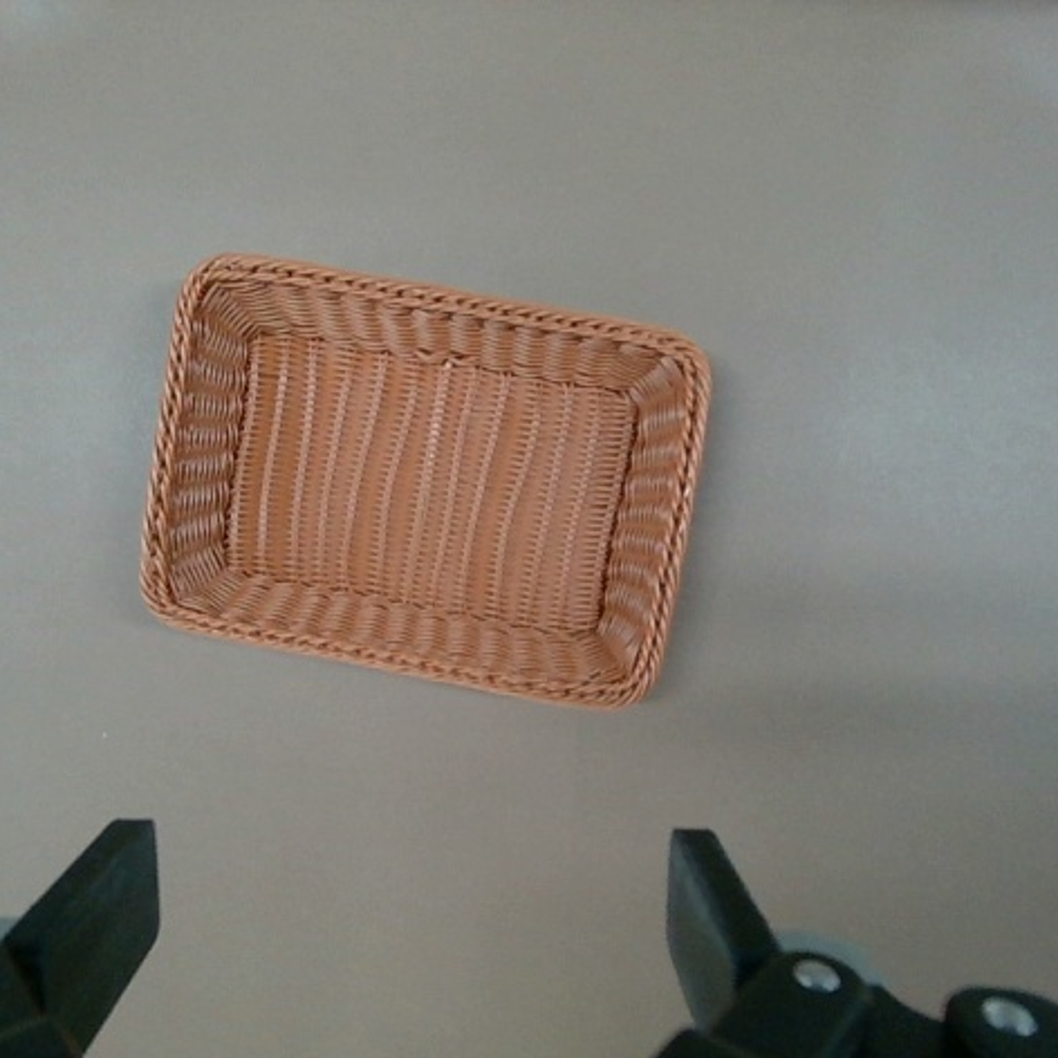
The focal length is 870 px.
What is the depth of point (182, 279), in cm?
61.2
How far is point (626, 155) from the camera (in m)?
0.59
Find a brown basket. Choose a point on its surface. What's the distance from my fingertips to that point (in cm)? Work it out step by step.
Where the fingertips would meet: pixel (414, 876), depth: about 16.4 cm
Brown basket: pixel (424, 480), depth: about 61.5 cm
Ahead = object depth - fingertip depth = 61.5 - 16.4 = 45.1 cm
Right of the fingertips: about -2.1 cm
Down from the fingertips: about -10.9 cm
Distance = sqrt(ahead^2 + right^2 + down^2) = sqrt(45.1^2 + (-2.1)^2 + (-10.9)^2) = 46.4 cm
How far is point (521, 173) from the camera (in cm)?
59.7
